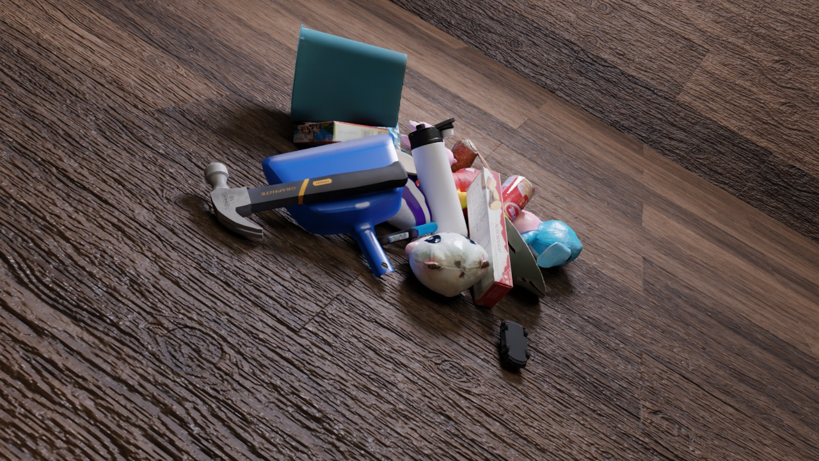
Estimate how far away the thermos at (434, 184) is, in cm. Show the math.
Edges: (430, 126), (444, 232)
Actual size parallel to the image plane ≈ 20.3 cm
Size in pixels = √((444 − 430)² + (232 − 126)²) = 107 px
Focal length ≈ 590 px
Depth = focal length × actual size / size in pixels = 590 × 20.3 / 107 = 111.9 cm
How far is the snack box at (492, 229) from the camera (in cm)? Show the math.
Edges: (483, 168), (492, 307)
Actual size parallel to the image plane ≈ 25.6 cm
Size in pixels = √((492 − 483)² + (307 − 168)²) = 139 px
Depth = focal length × actual size / size in pixels = 590 × 25.6 / 139 = 108.7 cm
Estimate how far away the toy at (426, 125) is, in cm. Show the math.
Edges: (400, 143), (457, 160)
Actual size parallel to the image plane ≈ 14.4 cm
Size in pixels = √((457 − 400)² + (160 − 143)²) = 59 px
Depth = focal length × actual size / size in pixels = 590 × 14.4 / 59 = 144.0 cm
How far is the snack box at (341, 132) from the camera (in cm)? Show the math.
Edges: (293, 136), (389, 130)
Actual size parallel to the image plane ≈ 19.8 cm
Size in pixels = √((389 − 293)² + (136 − 130)²) = 96 px
Depth = focal length × actual size / size in pixels = 590 × 19.8 / 96 = 121.7 cm
